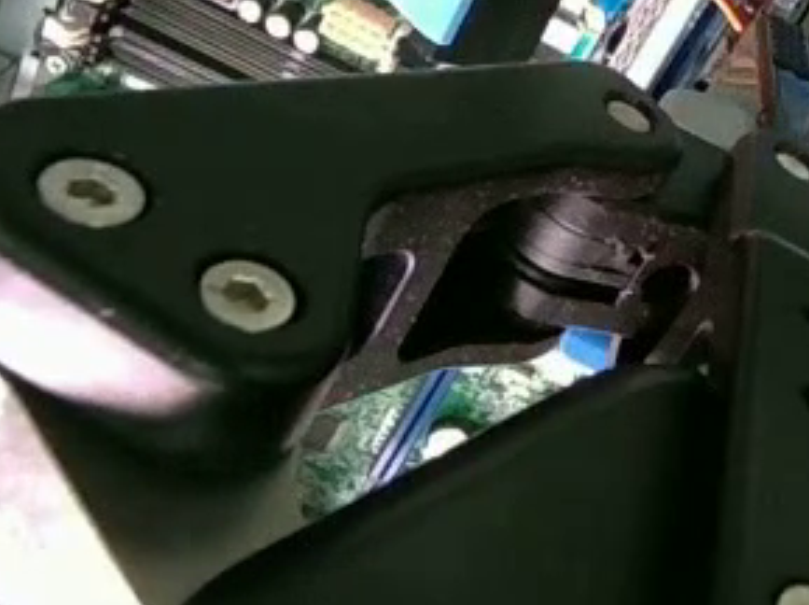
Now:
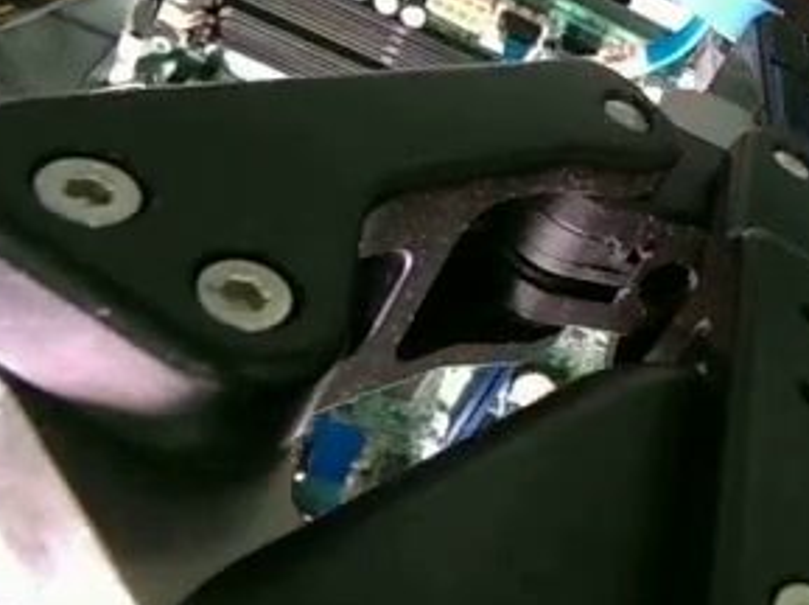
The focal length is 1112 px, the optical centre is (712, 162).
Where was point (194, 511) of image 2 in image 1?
on the gripper
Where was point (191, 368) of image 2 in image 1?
on the gripper
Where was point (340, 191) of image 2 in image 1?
on the gripper
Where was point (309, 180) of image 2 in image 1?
on the gripper
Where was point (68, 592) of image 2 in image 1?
on the gripper
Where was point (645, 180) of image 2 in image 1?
on the gripper
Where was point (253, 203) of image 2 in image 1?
on the gripper
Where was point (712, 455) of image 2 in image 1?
on the gripper
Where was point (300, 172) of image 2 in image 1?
on the gripper
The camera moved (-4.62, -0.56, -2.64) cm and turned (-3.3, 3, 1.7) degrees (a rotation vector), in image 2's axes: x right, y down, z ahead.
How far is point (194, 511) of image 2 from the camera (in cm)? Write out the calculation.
In image 1: it moves with the camera, so can't triangulate
Depth by eye: about 6.8 cm
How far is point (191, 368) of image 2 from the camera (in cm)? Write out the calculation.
In image 1: it moves with the camera, so can't triangulate
Depth by eye: about 6.5 cm
